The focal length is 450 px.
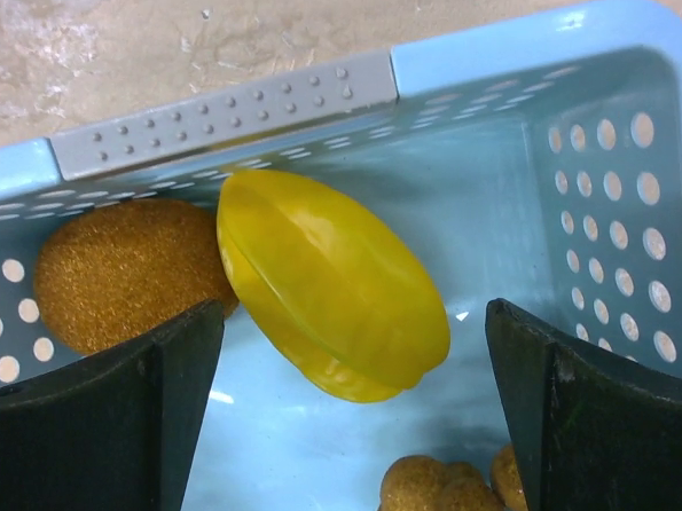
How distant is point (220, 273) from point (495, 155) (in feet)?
0.370

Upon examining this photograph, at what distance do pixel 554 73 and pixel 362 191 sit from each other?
3.46 inches

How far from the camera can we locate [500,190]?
0.177 meters

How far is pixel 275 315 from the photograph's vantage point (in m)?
0.149

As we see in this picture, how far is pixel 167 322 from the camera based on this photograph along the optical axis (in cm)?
12.1

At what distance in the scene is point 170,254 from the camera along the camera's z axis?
149 mm

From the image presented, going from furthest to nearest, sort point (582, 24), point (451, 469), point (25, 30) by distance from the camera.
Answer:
point (25, 30)
point (451, 469)
point (582, 24)

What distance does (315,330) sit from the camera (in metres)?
0.145

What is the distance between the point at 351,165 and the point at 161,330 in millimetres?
97

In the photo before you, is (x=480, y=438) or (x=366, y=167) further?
(x=480, y=438)

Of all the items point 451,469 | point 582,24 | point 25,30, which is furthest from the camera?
point 25,30

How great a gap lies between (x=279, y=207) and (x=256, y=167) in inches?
0.68

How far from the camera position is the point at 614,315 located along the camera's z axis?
5.73 inches

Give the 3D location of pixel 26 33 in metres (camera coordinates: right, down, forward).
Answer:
(-0.121, -0.086, 0.178)

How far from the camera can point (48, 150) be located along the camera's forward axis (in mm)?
101

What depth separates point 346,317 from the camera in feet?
0.471

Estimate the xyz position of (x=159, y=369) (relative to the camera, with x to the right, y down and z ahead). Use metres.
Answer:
(-0.041, 0.026, 0.103)

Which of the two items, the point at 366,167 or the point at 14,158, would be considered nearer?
the point at 14,158

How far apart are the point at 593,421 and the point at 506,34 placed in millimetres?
79

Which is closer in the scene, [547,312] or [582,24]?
[582,24]

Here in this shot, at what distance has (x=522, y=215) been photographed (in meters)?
0.178

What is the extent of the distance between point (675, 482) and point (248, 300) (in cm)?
12.1

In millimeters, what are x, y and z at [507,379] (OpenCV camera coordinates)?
(48, 36, 127)
